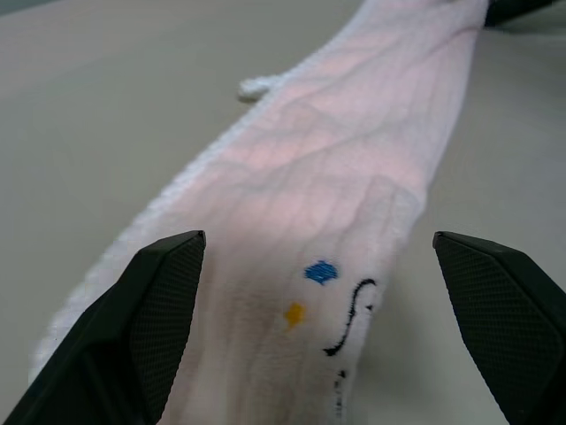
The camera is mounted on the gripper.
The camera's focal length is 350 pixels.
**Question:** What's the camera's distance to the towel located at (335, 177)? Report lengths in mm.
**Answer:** Close to 178 millimeters.

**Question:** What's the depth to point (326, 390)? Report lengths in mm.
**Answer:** Roughly 106 millimeters.

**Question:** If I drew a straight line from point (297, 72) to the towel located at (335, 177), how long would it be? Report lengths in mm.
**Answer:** Somewhere around 120 millimeters.

